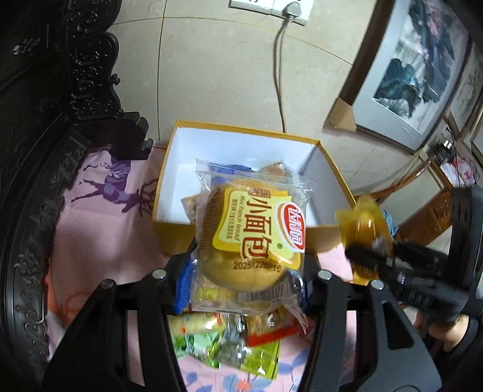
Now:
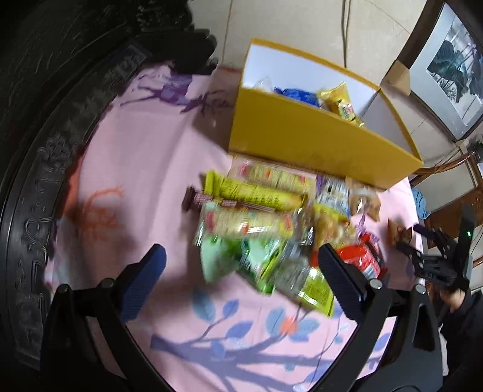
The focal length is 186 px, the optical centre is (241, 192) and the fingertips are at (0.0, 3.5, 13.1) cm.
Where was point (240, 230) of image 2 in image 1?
[179, 331]
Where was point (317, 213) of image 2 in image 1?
[246, 307]
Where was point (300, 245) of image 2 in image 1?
[237, 330]
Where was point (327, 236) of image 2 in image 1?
[256, 325]
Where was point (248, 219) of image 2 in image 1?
[184, 323]
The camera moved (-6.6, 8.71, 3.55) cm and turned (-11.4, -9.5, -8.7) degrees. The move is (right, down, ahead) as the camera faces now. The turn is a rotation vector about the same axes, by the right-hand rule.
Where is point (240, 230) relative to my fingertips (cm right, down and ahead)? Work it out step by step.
Match in image 1: (179, 331)
Lens distortion: too large to triangulate
Depth by eye ≈ 17.9 cm
Right of the camera = (x - centre x) * depth / focal length = (240 - 241) * 17.9 / 186 = -0.1 cm
Down from the camera = (y - centre y) * depth / focal length = (230 - 192) * 17.9 / 186 = 3.7 cm
From the fingertips = (right, down, depth) - fingertips = (-0.1, 3.7, 17.9) - (0.0, 3.5, 13.1) = (-0.1, 0.2, 4.8) cm
Between the fingers? no
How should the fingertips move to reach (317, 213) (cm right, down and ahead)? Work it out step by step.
Match in image 1: (246, 307)
Lens distortion: too large to triangulate
Depth by eye ≈ 20.9 cm
Right of the camera ≈ 9.1 cm
Down from the camera ≈ 2.5 cm
From the fingertips = (right, down, depth) - fingertips = (9.1, 2.5, 20.9) - (0.0, 3.5, 13.1) = (9.1, -1.0, 7.8) cm
Between the fingers? no
